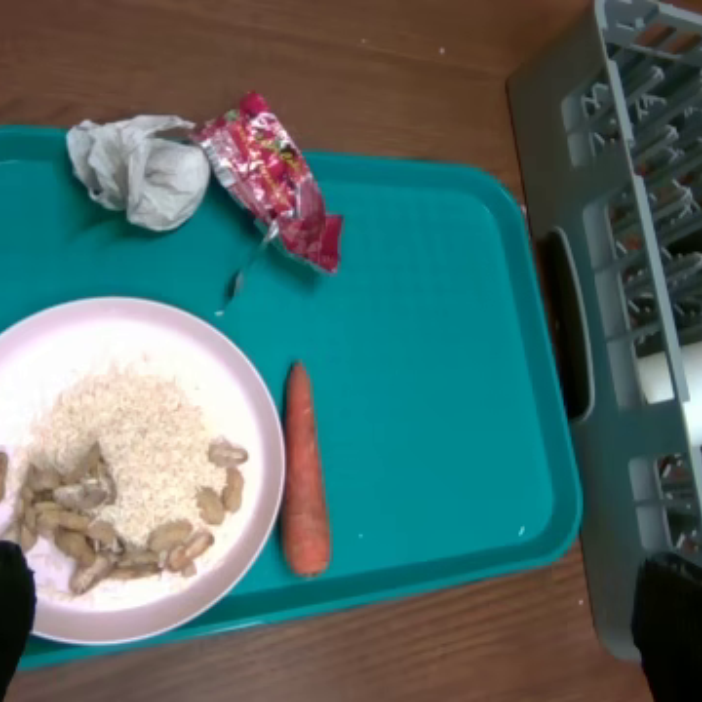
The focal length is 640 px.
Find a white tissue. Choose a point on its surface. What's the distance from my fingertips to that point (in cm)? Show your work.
Where the fingertips would meet: pixel (329, 576), depth: about 9.5 cm
White tissue: pixel (141, 172), depth: about 35.9 cm
Forward = object depth - fingertip depth = 35.9 - 9.5 = 26.4 cm
Right of the fingertips: about -10.9 cm
Down from the fingertips: about -13.6 cm
Straight-line distance = sqrt(forward^2 + right^2 + down^2) = sqrt(26.4^2 + (-10.9)^2 + (-13.6)^2) = 31.6 cm
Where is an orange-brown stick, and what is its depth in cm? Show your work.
Location: (305, 515)
Opposite edges: (291, 369), (309, 575)
Size in pixels = sqrt((309 - 291)^2 + (575 - 369)^2) = 207 px
Actual size: about 12.6 cm
Depth = focal length * actual size / size in pixels = 640 * 12.6 / 207 = 39.0 cm
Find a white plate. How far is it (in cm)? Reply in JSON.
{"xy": [57, 344], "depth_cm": 35.6}
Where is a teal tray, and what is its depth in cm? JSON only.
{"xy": [414, 332], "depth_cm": 46.1}
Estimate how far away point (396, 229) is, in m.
0.48
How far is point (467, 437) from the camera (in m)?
0.46
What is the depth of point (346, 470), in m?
0.41
